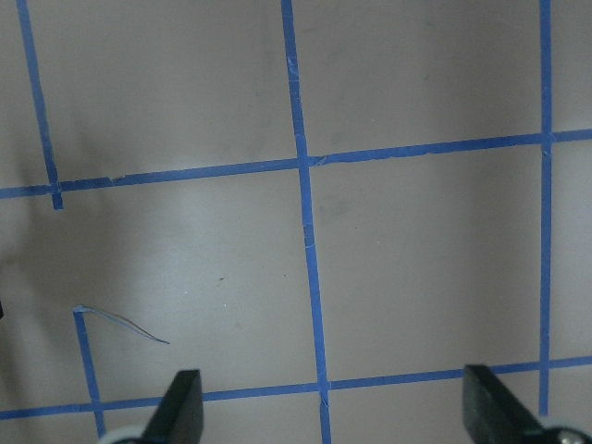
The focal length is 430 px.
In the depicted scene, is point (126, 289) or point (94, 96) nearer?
point (94, 96)

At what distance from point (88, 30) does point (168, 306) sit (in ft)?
0.913

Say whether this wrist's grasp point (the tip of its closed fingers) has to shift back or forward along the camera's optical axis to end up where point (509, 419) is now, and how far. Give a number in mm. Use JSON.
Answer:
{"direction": "back", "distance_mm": 47}

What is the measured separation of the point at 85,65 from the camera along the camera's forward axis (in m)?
0.406

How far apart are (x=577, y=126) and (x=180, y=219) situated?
1.320 ft

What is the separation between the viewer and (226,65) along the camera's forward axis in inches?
16.02

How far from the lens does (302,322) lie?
45.4 centimetres

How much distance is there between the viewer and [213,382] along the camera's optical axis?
46.6 centimetres

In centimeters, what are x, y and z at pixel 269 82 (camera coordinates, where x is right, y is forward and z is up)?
(-2.7, 41.0, 13.3)

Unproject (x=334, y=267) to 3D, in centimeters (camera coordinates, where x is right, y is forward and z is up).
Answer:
(3.8, 44.4, -4.7)

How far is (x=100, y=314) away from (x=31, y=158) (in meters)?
0.170

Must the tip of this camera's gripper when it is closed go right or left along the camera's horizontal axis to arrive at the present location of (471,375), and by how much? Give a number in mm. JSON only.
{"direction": "right", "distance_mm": 44}

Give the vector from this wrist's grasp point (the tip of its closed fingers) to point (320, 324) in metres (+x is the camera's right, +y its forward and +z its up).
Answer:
(0.012, 0.295, -0.050)

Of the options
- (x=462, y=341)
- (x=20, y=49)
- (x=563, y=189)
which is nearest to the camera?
(x=20, y=49)

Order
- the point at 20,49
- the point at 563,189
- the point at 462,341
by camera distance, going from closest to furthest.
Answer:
the point at 20,49 → the point at 563,189 → the point at 462,341

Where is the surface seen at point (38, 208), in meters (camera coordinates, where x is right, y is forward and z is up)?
(-0.260, 0.430, 0.014)

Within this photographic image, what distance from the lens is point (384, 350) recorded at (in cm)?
46.0

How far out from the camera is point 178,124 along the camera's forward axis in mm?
416

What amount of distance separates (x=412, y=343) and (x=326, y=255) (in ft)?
0.438

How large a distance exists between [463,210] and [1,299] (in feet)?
1.595

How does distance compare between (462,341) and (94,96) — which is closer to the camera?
(94,96)

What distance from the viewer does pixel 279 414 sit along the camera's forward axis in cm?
47.4

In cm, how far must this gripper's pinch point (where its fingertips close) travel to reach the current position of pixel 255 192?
28.8

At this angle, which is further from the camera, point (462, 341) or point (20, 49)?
point (462, 341)

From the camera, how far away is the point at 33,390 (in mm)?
467

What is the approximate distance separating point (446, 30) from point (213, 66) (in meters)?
0.222

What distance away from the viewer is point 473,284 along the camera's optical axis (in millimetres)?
448
